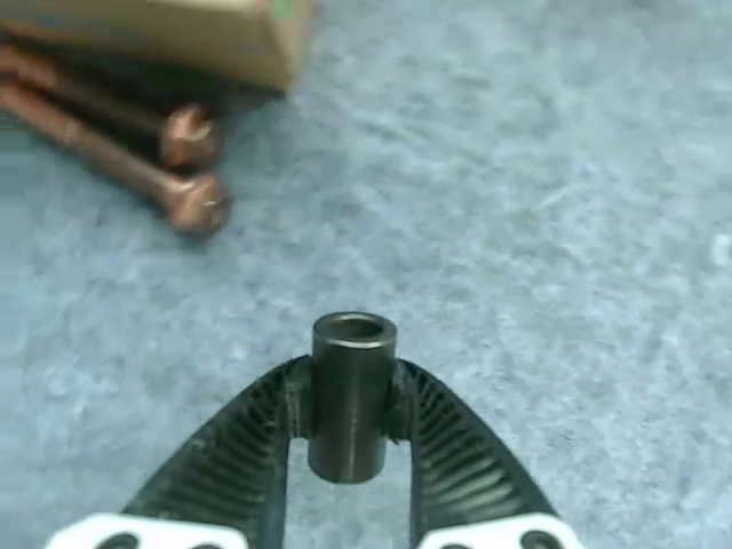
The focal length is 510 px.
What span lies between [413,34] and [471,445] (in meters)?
0.119

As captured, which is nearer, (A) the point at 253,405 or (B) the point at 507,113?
(A) the point at 253,405

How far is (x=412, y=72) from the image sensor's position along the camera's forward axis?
0.506ft

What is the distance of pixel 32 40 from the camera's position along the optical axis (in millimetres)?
154

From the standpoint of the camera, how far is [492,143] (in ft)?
0.507

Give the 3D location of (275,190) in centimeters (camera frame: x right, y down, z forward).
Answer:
(-3.2, -2.6, 15.6)

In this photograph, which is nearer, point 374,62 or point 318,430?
point 318,430

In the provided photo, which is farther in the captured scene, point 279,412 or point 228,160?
point 228,160

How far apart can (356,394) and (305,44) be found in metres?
0.105

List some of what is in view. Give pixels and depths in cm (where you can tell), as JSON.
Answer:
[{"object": "black sleeve", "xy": [353, 340]}, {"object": "bolt heads", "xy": [199, 207], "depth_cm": 14.4}]

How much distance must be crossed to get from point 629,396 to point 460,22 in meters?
0.123

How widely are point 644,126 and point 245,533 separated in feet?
0.492

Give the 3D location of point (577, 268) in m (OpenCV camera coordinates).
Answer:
(0.060, -0.002, 0.156)

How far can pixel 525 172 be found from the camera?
0.155m

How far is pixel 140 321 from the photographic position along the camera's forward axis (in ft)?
0.521

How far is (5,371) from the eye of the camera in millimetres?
160

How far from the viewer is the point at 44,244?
0.520ft

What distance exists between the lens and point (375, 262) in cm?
15.7
